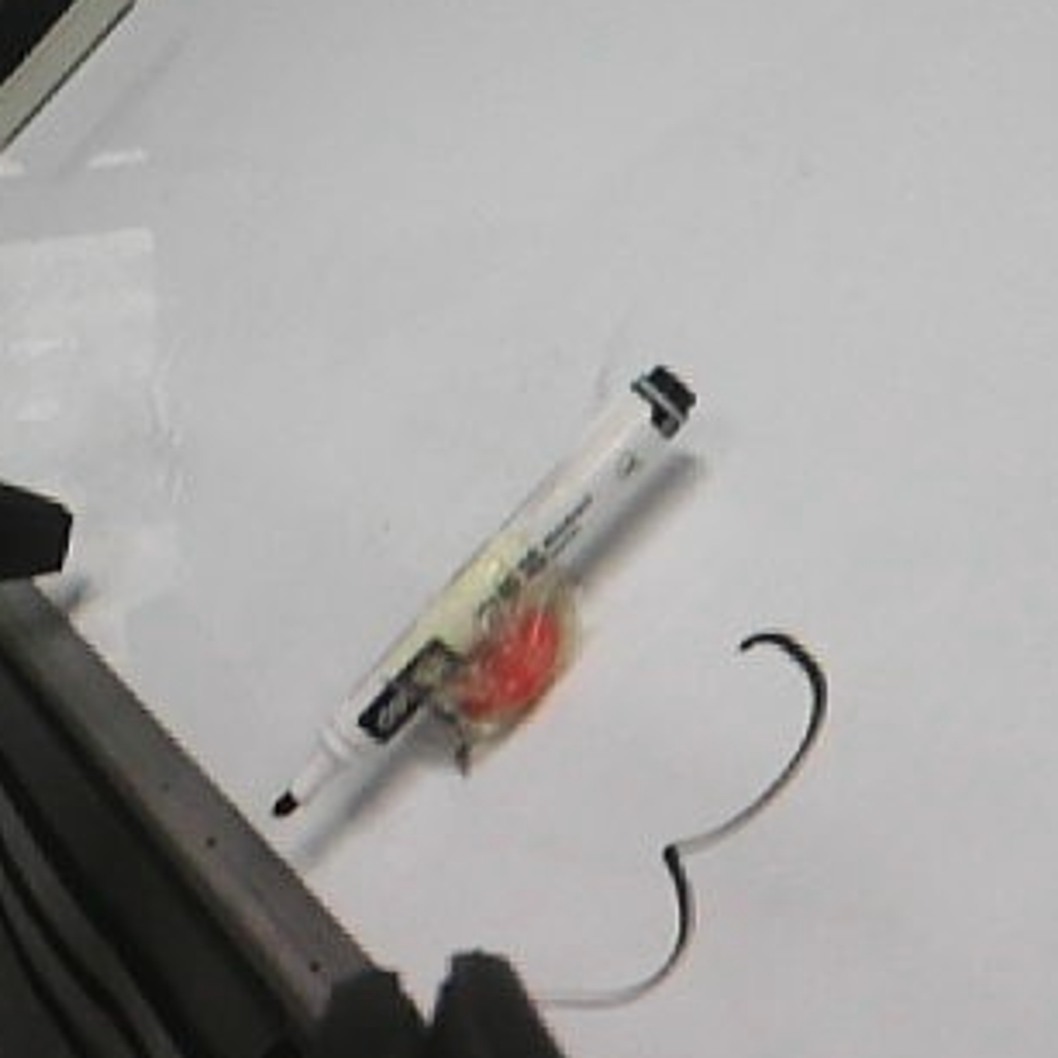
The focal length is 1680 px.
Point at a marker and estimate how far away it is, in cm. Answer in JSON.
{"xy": [642, 418], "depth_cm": 38.2}
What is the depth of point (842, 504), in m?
0.362
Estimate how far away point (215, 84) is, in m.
0.716
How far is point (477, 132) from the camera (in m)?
0.549
